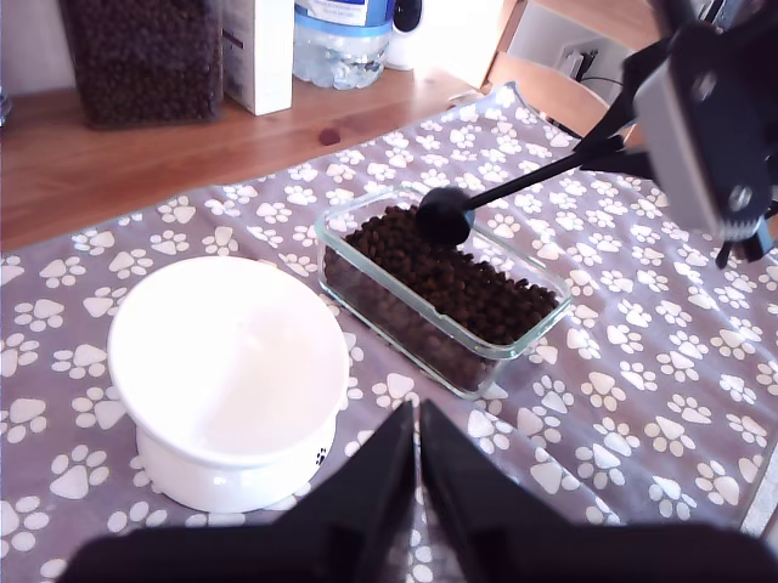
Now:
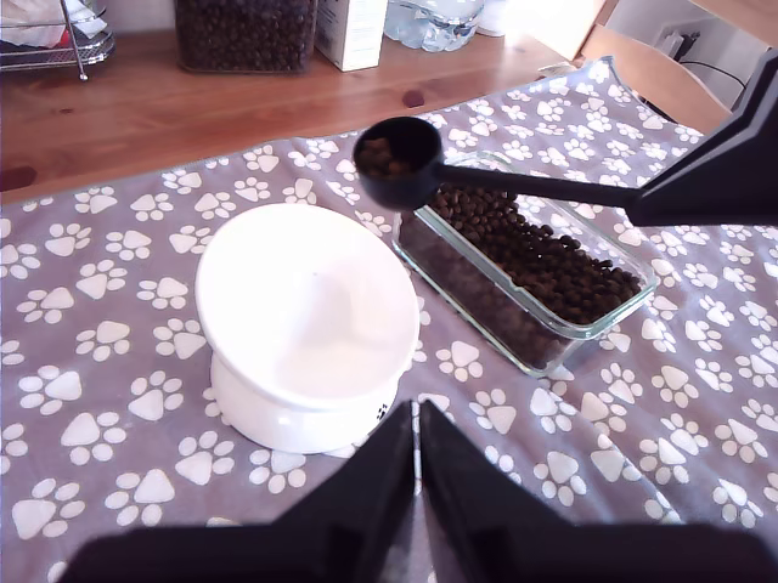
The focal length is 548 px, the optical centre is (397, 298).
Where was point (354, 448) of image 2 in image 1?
[295, 498]
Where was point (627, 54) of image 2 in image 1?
[530, 77]
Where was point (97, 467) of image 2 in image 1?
[19, 558]
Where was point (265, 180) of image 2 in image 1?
[183, 231]
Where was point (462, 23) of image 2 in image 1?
[371, 60]
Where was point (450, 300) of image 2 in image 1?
[381, 333]
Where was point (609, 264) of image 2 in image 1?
[526, 282]
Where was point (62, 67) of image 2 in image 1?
out of view
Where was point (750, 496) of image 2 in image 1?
[683, 488]
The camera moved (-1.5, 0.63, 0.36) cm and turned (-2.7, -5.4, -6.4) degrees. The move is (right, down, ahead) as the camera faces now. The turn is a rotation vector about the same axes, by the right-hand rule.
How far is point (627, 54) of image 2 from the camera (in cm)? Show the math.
Match in image 1: (530, 77)
Lens distortion: small
With the camera's turn undone = (530, 77) rotated by (2.7, 5.4, 6.4) degrees = (616, 59)
Shift in x = 616 - 627 = -11 px
Pixels from centre = 616 - 397 = 219 px
Depth = (focal length · move right - pixels from centre · move ahead) / shift = (548 · (-1.5) - 219 · 0.36) / (-11) = (-822 - 78.84) / (-11) = -900.84 / (-11) = 81.9 cm
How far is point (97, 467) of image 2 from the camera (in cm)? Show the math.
Match in image 1: (19, 558)
Lens distortion: small
With the camera's turn undone = (19, 558) rotated by (2.7, 5.4, 6.4) degrees = (74, 476)
Shift in x = 74 - 97 = -23 px
Pixels from centre = 74 - 397 = -323 px
Depth = (focal length · move right - pixels from centre · move ahead) / shift = (548 · (-1.5) - (-323) · 0.36) / (-23) = (-822 - (-116.28)) / (-23) = -705.72 / (-23) = 30.7 cm
